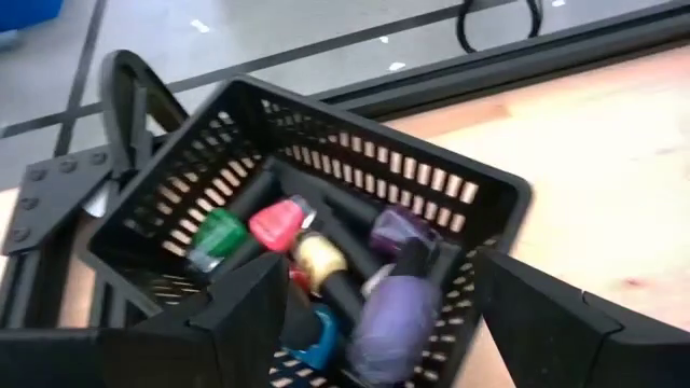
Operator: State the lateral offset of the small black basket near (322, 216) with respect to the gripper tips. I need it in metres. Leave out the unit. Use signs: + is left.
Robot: 0.023
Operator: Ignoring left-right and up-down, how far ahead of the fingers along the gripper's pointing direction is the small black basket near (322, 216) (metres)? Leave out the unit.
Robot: 0.071
